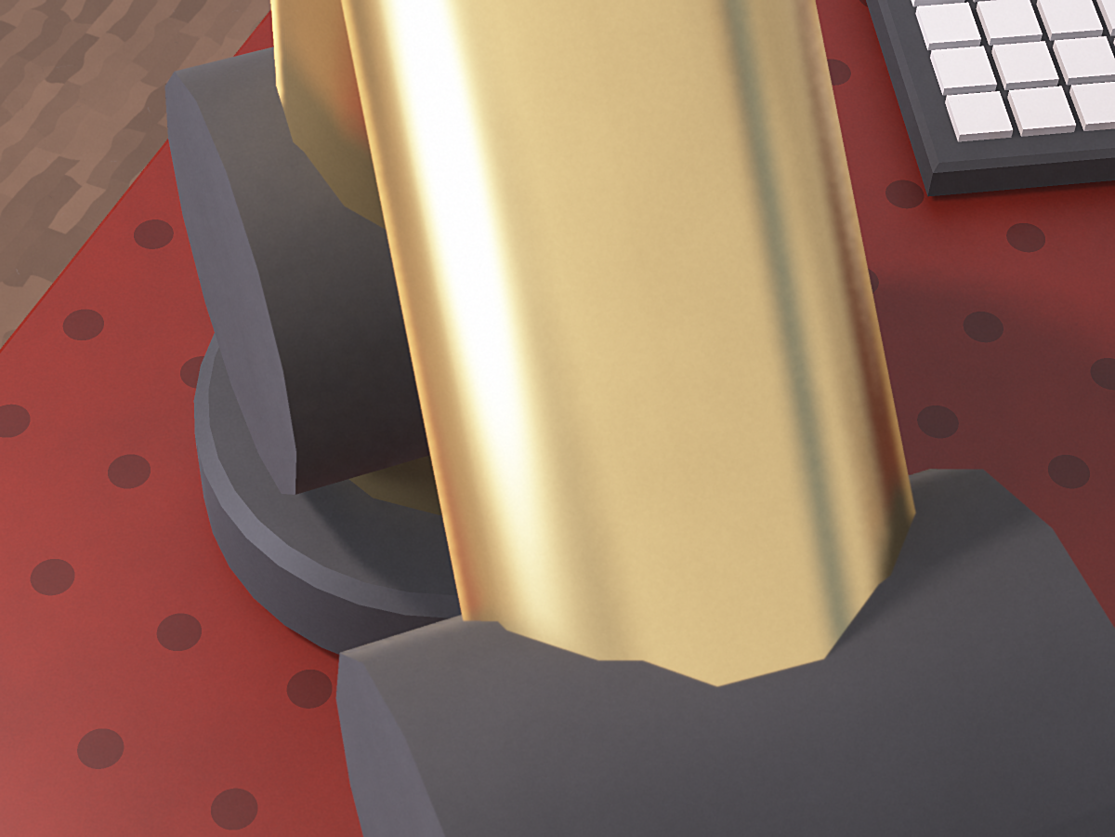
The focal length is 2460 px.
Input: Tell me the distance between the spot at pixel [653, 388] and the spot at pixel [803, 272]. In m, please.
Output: 0.032 m
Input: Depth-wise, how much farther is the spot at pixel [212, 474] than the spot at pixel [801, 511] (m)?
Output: 0.236 m
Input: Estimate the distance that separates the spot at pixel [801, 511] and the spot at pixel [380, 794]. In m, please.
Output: 0.088 m
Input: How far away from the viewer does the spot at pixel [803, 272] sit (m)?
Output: 0.382 m
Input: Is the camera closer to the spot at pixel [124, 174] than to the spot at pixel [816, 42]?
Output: no
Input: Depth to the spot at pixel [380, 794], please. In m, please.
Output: 0.407 m
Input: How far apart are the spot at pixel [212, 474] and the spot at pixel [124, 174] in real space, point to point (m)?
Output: 0.951 m
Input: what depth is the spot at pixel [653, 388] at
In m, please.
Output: 0.372 m
